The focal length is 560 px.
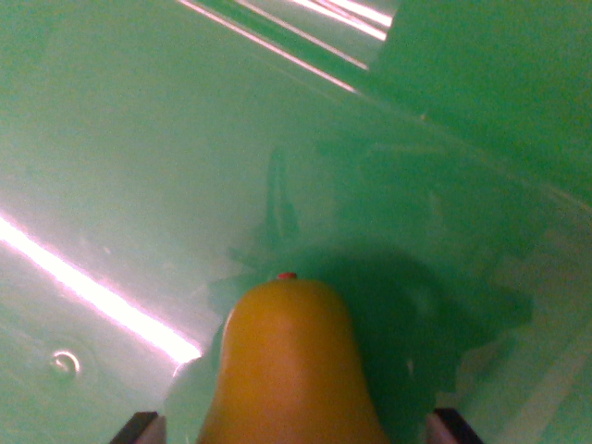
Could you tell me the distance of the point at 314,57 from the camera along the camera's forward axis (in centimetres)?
15.6

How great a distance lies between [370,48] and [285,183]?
4.3cm

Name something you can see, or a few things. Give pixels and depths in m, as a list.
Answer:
- yellow pear (291, 366): 0.130 m

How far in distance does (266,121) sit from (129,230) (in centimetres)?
5.3

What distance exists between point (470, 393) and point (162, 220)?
102mm

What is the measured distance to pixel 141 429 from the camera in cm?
13.3

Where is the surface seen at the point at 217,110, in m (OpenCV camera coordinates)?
(-0.023, -0.034, 0.161)

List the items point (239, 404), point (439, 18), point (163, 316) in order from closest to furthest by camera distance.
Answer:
point (239, 404) < point (439, 18) < point (163, 316)

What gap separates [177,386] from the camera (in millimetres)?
173

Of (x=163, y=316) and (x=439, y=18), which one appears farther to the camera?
(x=163, y=316)

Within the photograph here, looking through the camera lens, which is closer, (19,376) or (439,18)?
(439,18)

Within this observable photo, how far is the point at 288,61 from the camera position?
15.7 cm

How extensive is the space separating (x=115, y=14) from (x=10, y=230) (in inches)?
2.84

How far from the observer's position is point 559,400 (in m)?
0.158

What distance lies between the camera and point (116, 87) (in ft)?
0.538

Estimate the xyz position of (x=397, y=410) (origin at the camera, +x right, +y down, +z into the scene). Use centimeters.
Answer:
(2.8, 5.3, 16.5)

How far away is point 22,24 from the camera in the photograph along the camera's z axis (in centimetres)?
16.5

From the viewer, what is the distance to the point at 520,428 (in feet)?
0.525
